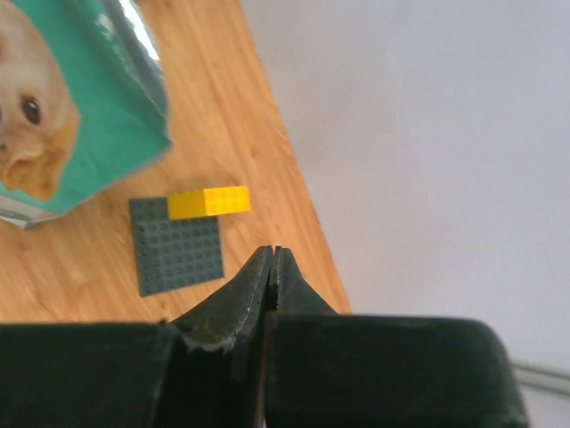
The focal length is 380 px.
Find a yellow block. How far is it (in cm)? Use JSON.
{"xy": [216, 201], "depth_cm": 46.2}
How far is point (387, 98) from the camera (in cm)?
53.9
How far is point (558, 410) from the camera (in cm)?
51.2
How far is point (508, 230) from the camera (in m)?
0.51
